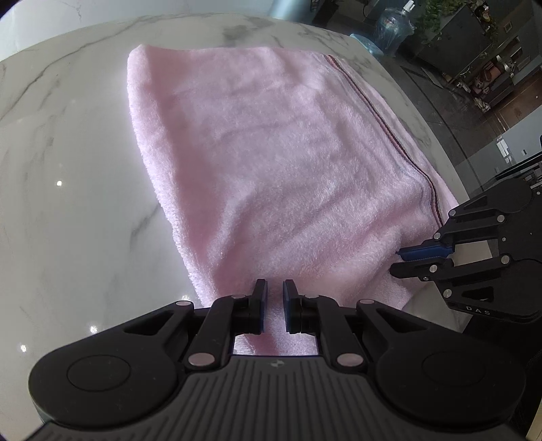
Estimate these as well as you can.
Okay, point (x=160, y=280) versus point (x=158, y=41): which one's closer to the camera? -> Point (x=160, y=280).
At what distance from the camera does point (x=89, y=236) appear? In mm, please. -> 131 mm.
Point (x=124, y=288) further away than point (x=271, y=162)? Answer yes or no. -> No.
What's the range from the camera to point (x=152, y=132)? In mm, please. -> 162 mm.
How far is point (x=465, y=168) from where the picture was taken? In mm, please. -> 1326 mm.
